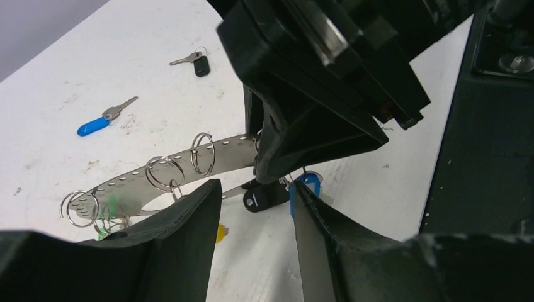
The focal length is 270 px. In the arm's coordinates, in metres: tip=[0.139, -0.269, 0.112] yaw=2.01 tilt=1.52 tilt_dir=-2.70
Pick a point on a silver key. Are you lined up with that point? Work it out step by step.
Silver key: pixel (193, 56)
Where the gripper would land if it went straight down: (281, 244)
Gap right in the image ~ -0.126 m
Gap up in the image ~ 0.287 m
Image right, in the arm's axes = (cos(yaw), sin(yaw)) = (cos(2.01), sin(2.01)) = (-0.425, 0.905)
Image up, in the arm's axes = (-sin(yaw), cos(yaw)) = (-0.905, -0.425)
Move = gap right * image right + gap up * image up = -0.126 * (-0.425, 0.905) + 0.287 * (-0.905, -0.425) = (-0.206, -0.236) m
Target = tip + move = (0.139, -0.269) + (-0.206, -0.236) = (-0.067, -0.505) m
Length of the move = sqrt((-0.206)**2 + (-0.236)**2) = 0.313 m
Lined up (within 0.02 m)? 0.313 >= 0.02, so no
